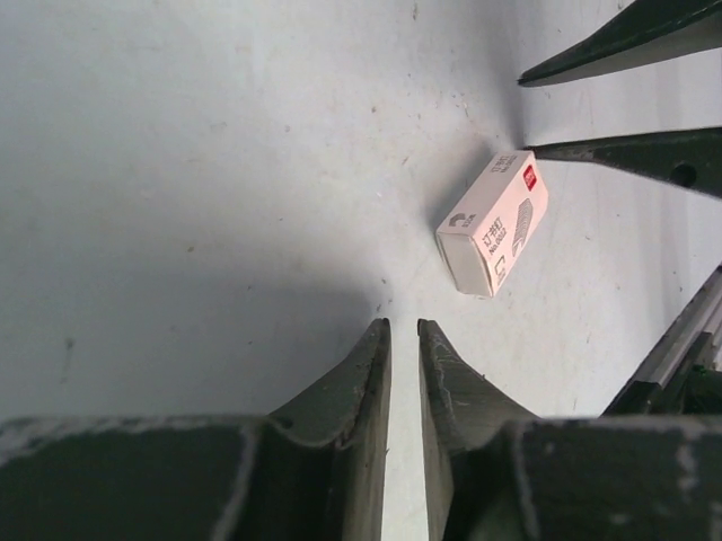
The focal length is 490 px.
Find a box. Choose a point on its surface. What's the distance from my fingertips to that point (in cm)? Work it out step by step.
Where the fingertips would meet: at (403, 330), depth ~ 14.9 cm
Box: at (487, 228), depth ~ 16.6 cm
Forward = object depth - fingertip depth = 16.6 - 14.9 = 1.7 cm
Right of the fingertips ~ 2.9 cm
Down from the fingertips ~ -3.3 cm
Distance = sqrt(forward**2 + right**2 + down**2) = sqrt(1.7**2 + 2.9**2 + (-3.3)**2) = 4.7 cm
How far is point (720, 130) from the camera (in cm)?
13.7
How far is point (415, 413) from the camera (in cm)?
17.0
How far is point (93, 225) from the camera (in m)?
0.094
